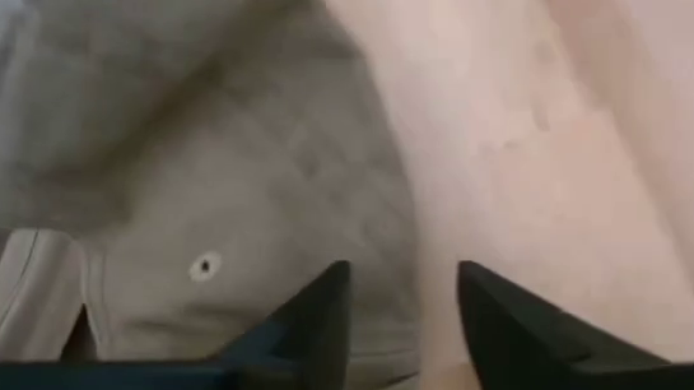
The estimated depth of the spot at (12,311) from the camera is 14.3 cm.
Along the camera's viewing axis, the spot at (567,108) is 14.1 cm out.
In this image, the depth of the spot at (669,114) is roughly 13.2 cm.
